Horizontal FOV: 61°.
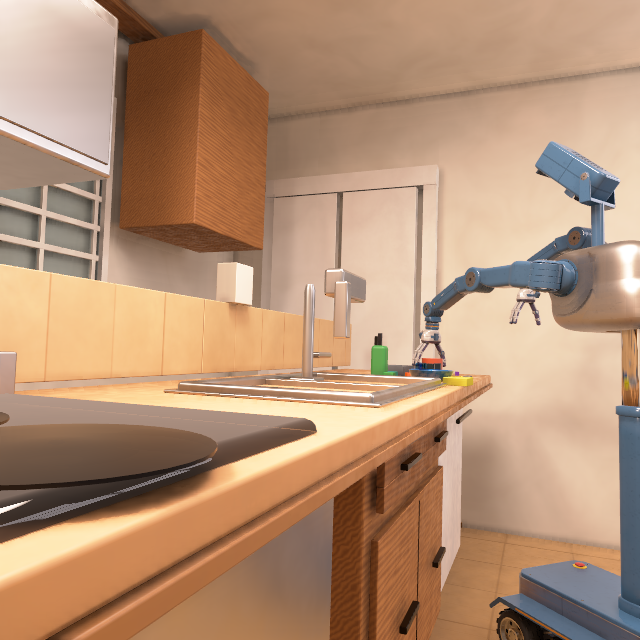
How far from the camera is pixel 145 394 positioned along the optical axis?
116.8 cm

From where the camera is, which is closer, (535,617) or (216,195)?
(535,617)

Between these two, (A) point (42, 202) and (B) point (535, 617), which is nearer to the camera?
(B) point (535, 617)

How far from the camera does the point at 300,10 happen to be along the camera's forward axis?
2.645 metres

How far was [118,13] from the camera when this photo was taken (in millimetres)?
2649

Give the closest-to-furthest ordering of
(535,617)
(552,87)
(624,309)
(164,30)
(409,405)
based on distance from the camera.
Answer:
(409,405)
(624,309)
(535,617)
(164,30)
(552,87)

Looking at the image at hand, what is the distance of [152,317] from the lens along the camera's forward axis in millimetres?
1521

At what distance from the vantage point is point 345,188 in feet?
11.682

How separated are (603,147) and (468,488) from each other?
6.921 feet

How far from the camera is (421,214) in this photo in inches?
136.08

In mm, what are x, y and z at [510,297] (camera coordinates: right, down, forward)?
(1124, -133, 3230)

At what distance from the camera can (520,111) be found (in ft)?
10.737

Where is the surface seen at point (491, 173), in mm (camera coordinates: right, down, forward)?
(1038, -887, 3313)

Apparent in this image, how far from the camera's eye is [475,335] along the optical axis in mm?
3290

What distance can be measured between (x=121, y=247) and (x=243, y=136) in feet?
2.919

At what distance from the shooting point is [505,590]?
2.398 metres

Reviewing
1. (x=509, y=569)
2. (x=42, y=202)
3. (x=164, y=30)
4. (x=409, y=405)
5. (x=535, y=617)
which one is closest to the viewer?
(x=409, y=405)

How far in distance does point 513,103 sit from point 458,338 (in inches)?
57.11

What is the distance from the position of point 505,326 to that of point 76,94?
2620 mm

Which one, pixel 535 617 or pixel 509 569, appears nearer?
pixel 535 617

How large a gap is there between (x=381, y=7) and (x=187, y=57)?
37.75 inches

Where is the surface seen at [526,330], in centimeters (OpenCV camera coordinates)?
(120.2, 6.1, 318.6)

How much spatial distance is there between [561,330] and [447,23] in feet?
5.734
